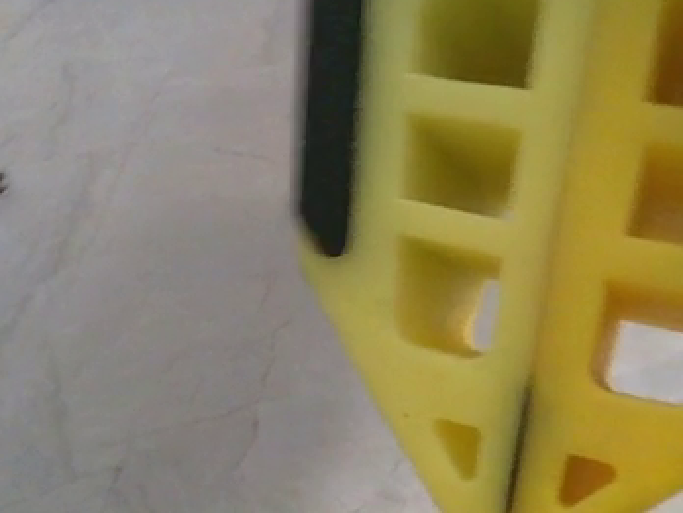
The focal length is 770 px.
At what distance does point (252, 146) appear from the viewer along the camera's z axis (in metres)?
0.432

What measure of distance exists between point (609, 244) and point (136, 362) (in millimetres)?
302

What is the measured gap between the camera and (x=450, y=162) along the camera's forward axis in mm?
72

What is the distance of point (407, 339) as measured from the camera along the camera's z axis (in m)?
0.072

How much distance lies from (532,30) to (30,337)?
33.1cm

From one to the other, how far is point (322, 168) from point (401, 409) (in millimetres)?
24

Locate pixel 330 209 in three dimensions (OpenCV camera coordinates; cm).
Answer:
(-0.1, -0.4, 7.2)

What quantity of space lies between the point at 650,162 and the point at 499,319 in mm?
18

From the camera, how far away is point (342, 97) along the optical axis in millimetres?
70

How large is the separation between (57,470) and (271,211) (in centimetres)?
15.6

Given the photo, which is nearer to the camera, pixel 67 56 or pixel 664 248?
pixel 664 248

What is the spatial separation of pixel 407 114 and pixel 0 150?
43.4 centimetres

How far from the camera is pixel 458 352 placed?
72 mm

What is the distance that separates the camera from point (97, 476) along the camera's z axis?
303 mm

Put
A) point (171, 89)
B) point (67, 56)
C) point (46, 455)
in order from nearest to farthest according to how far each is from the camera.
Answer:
point (46, 455), point (171, 89), point (67, 56)

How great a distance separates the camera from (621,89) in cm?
5.9

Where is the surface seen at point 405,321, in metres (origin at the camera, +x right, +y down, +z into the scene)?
(0.006, 0.006, 0.072)

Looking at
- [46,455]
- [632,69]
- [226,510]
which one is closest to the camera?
[632,69]

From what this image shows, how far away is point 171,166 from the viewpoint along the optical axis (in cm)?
42.8

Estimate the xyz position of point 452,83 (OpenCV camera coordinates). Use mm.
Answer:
(9, -14, 65)

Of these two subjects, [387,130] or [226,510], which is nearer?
[387,130]

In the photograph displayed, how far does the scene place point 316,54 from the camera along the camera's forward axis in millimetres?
70

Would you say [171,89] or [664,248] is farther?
[171,89]
